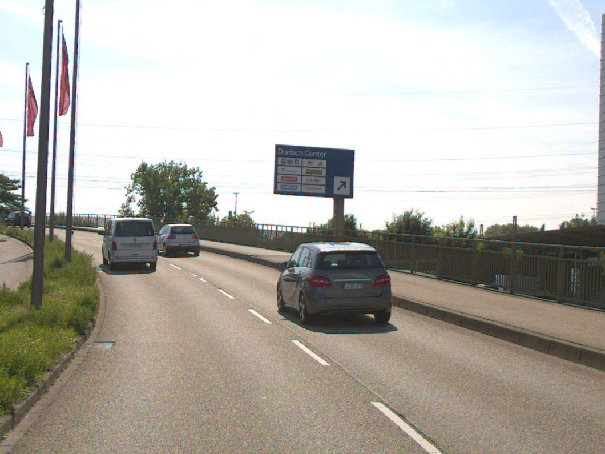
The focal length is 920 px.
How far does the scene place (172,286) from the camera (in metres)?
28.4

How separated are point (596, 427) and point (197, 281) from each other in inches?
900

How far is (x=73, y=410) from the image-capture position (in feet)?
28.7

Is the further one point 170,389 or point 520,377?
point 520,377

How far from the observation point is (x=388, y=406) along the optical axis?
9.42 meters

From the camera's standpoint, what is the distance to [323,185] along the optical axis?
3969 cm

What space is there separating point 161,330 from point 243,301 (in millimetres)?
6616

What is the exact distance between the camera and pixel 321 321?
57.5 feet

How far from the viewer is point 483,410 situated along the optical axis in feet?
29.9

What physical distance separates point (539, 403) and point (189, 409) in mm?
3640

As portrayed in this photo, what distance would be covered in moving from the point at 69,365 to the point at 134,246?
2313cm

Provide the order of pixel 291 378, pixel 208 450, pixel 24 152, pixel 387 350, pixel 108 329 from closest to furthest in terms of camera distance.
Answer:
pixel 208 450 → pixel 291 378 → pixel 387 350 → pixel 108 329 → pixel 24 152

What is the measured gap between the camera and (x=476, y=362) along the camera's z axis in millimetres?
12967

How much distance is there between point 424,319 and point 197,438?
11961 millimetres

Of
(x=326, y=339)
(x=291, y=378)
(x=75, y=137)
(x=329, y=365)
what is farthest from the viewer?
(x=75, y=137)

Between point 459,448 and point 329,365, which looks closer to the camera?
point 459,448

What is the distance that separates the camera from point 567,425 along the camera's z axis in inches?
332

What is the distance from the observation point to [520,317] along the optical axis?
1724 cm

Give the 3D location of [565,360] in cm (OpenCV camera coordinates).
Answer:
(368, 179, 1322)

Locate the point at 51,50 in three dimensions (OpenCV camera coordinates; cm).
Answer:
(-457, -307, 1663)

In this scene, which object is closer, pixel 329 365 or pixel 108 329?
pixel 329 365

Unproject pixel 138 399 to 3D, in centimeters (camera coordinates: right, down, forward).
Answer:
(-173, 173, 956)

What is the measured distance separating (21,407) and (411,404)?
3914 mm
